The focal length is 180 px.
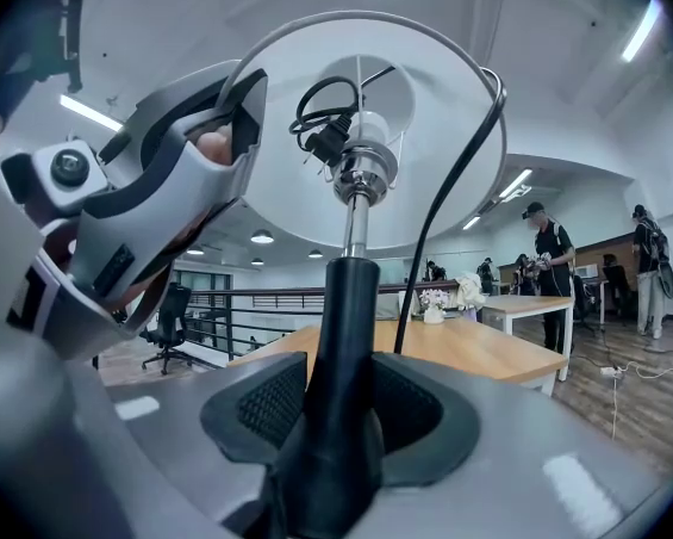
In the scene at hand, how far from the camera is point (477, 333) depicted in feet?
2.149

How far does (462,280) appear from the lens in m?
1.175

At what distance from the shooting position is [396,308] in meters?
1.101

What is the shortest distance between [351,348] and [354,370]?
0.043 feet

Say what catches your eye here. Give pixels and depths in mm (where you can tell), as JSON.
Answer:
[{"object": "shade", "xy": [280, 138]}, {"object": "black stem", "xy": [346, 342], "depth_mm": 100}]

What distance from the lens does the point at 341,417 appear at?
8.8 cm

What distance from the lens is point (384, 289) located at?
130.6 cm

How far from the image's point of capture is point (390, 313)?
111.1 cm

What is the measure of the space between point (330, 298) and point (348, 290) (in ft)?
0.040

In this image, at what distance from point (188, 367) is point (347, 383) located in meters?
2.671

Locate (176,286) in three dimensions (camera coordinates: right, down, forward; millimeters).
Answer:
(-1873, 216, 1724)

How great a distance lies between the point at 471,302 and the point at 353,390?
1.417 m

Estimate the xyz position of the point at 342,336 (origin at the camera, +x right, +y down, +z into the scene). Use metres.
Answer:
(0.003, 0.039, 0.101)

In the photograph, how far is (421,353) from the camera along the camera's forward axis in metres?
0.544

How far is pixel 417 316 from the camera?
1.063 metres
